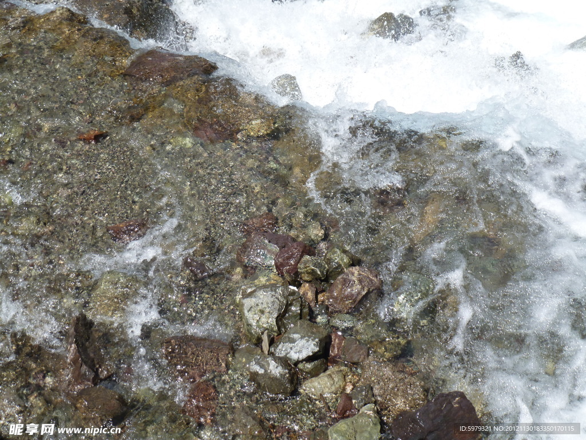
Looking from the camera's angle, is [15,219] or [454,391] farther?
[15,219]

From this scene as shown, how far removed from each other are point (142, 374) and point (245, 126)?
10.2 ft

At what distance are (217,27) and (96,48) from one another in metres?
2.21

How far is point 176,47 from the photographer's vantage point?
23.3 ft

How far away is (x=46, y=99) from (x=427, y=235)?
4726mm

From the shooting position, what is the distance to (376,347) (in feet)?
11.8

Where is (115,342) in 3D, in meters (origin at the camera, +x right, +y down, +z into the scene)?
(-1.45, 1.00, 3.63)

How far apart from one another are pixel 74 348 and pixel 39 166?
2270 mm

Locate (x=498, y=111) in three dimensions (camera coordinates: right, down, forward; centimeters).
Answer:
(272, -143, 586)

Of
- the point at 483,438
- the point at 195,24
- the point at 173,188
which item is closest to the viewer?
the point at 483,438

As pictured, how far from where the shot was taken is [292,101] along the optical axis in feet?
19.4

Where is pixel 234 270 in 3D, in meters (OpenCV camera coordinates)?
(-0.54, 0.47, 4.10)

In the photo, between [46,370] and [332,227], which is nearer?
[46,370]

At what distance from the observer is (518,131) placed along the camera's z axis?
5422 millimetres

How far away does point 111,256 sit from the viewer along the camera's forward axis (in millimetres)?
4156

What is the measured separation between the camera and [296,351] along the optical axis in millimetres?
3467

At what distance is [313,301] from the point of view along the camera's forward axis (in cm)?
387

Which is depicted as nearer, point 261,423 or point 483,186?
point 261,423

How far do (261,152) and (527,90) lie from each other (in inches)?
161

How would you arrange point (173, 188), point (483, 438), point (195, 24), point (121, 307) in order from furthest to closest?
point (195, 24) → point (173, 188) → point (121, 307) → point (483, 438)

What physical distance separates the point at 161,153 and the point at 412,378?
3.49 meters

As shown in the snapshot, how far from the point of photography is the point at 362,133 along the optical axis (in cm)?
538

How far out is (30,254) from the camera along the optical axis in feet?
13.5
